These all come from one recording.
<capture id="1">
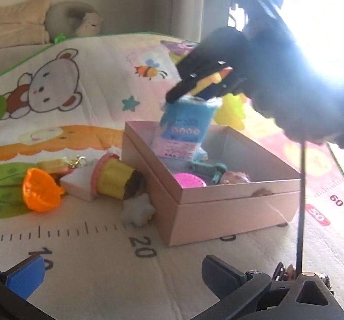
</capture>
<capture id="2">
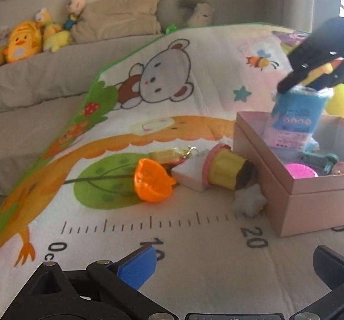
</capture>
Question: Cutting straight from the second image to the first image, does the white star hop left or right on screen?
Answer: left

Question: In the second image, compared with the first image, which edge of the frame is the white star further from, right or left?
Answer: left

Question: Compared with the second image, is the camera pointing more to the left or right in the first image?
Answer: right

